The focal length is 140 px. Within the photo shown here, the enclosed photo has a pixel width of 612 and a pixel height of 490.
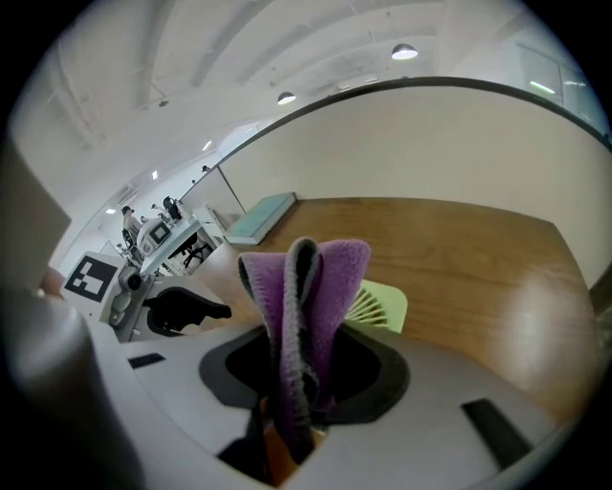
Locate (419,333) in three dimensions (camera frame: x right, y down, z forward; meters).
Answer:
(0.132, 0.105, 0.128)

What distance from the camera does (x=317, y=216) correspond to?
39.4cm

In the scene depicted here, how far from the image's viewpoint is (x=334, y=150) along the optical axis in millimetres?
337

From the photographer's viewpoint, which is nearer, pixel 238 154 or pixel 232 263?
pixel 232 263

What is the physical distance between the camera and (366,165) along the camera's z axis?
12.72 inches

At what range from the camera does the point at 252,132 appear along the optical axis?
391.6 cm

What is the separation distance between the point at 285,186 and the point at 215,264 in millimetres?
363

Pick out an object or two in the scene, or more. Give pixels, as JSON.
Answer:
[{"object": "fan", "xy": [381, 305]}, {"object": "cloth", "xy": [305, 307]}]

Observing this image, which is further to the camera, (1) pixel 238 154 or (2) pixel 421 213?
(1) pixel 238 154

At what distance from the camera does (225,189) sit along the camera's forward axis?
0.76 metres

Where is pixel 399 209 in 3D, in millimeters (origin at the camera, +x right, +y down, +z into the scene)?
(219, -83, 304)

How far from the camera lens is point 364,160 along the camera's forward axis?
31.6cm

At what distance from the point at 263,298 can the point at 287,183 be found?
1.628 feet

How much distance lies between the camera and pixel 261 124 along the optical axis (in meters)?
3.79

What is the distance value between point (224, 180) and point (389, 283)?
0.87 metres

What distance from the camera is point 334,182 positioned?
1.335 feet

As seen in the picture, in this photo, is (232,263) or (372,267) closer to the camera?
(372,267)

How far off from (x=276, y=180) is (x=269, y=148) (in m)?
0.12
